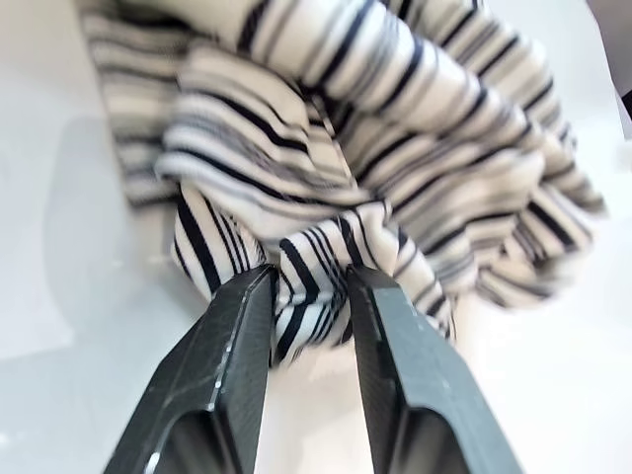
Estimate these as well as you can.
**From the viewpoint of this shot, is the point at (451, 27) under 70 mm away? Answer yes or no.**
no

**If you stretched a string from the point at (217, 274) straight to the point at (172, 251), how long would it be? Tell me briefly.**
roughly 17 mm

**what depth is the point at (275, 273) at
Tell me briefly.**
That's 92 mm.

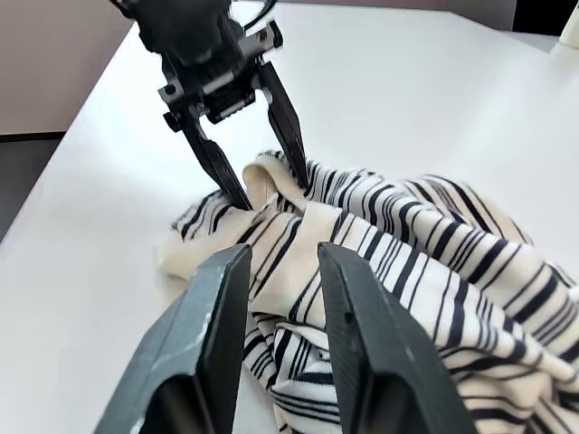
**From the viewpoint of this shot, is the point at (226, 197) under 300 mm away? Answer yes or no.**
yes

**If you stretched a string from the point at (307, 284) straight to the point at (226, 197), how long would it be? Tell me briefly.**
roughly 89 mm

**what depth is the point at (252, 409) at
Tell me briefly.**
That's 123 mm.

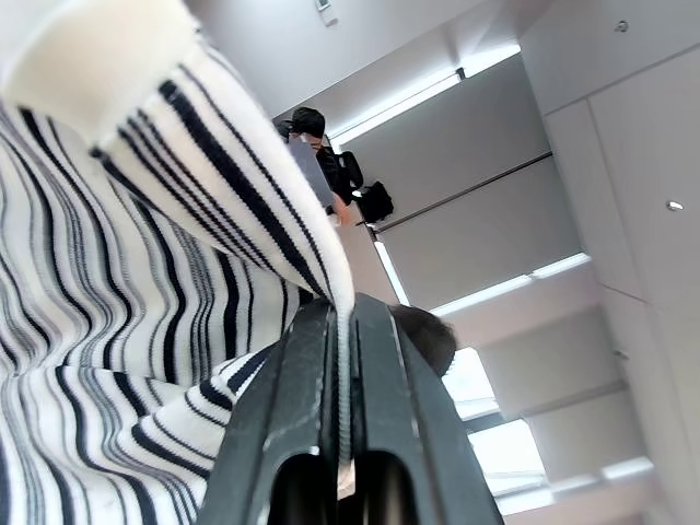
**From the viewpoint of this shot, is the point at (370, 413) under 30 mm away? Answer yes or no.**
no

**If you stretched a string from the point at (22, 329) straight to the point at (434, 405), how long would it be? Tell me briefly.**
roughly 166 mm

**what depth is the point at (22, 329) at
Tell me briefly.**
That's 134 mm.

